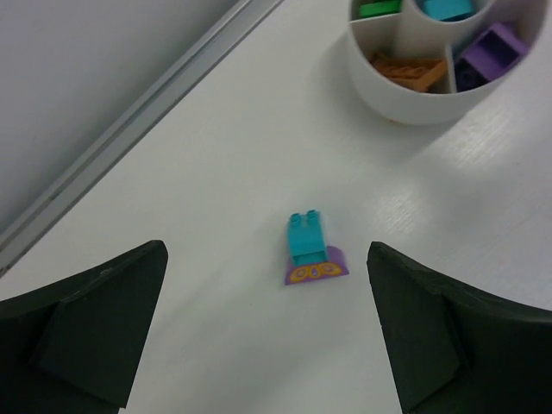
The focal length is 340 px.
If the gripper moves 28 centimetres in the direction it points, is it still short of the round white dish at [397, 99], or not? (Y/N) N
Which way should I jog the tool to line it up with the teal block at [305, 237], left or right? right
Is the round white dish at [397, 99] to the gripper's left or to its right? right
